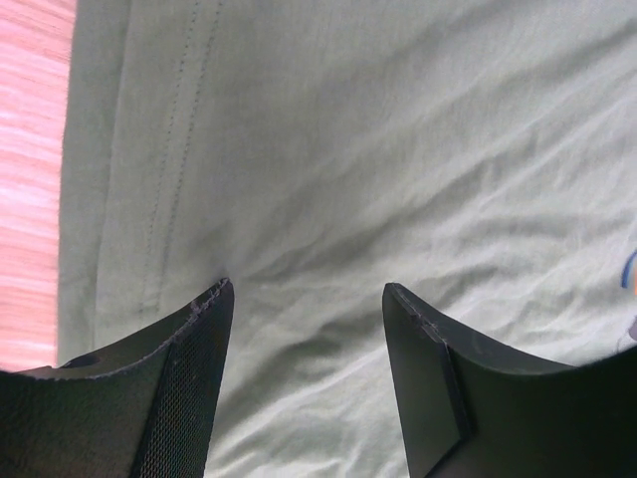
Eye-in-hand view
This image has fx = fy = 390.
the depth at pixel 561,329?
Answer:
The estimated depth of pixel 561,329 from the camera is 21.2 cm.
Estimate depth: pixel 35,325.
Answer:
The z-distance from the camera to pixel 35,325 is 14.4 cm.
Which one is more distant from the lens: pixel 602,179 or pixel 94,331?
Answer:
Looking at pixel 602,179 and pixel 94,331, the one further back is pixel 602,179.
Tell me: pixel 575,169 or pixel 622,304, which is nearer the camera?
Answer:
Between pixel 575,169 and pixel 622,304, the one closer to the camera is pixel 575,169.
Can you tell how far pixel 567,267 is from the camera?
Answer:
In this image, the depth of pixel 567,267 is roughly 19.3 cm.
